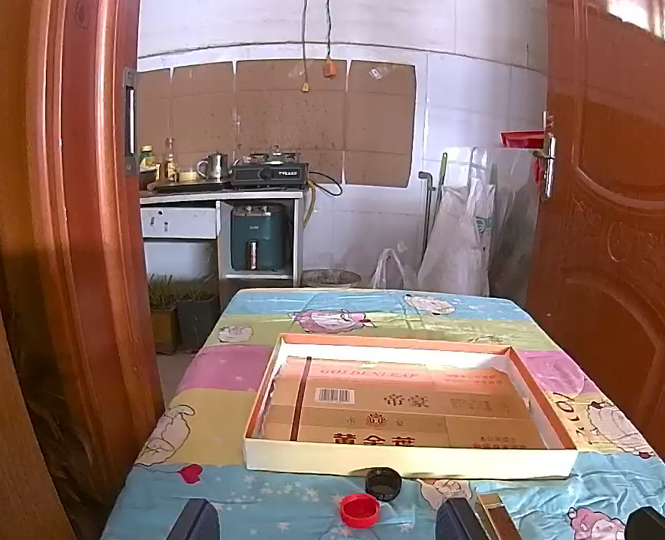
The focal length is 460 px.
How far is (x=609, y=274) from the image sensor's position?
88.3 cm

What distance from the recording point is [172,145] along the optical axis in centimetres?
227.1

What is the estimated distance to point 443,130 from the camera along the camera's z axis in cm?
227.7

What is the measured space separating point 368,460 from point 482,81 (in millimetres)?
2325

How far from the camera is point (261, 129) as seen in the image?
7.440 ft

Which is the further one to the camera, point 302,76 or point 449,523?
point 302,76

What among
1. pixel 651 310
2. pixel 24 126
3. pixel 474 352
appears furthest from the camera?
pixel 651 310

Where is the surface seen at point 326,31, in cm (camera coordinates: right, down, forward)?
(-2.6, -124.6, 215.3)

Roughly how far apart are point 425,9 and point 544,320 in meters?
1.788

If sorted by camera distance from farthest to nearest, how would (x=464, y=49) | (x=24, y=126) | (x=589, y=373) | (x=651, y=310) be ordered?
(x=464, y=49), (x=589, y=373), (x=651, y=310), (x=24, y=126)

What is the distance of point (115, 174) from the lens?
0.348m

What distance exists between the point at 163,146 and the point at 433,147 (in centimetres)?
137.5

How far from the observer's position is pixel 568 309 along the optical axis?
105.5 centimetres

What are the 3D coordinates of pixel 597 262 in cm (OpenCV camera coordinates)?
(60.2, -5.0, 93.7)

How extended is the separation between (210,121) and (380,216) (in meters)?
1.000

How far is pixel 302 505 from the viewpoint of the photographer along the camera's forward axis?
322 mm

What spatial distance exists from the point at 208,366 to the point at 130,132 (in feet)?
0.985

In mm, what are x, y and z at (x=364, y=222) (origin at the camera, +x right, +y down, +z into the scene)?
(160, -245, 2342)

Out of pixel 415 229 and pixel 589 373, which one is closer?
pixel 589 373

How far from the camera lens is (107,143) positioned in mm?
335

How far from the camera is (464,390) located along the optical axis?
1.635 ft

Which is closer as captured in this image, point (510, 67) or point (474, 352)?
point (474, 352)

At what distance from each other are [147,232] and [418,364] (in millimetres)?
1610
